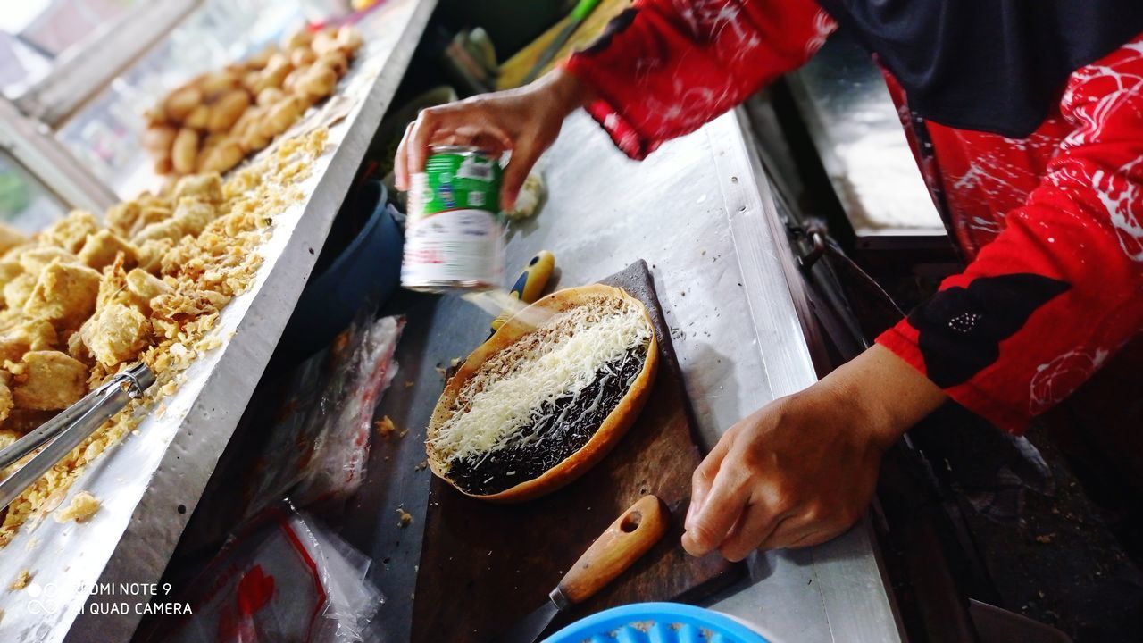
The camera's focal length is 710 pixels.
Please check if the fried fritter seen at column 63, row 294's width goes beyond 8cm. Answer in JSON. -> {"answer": false}
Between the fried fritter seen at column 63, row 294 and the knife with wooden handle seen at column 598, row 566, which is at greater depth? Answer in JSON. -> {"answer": "fried fritter"}
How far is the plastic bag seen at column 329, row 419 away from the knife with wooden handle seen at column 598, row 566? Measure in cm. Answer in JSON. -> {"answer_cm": 33.1}
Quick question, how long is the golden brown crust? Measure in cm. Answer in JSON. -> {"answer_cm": 19.3}
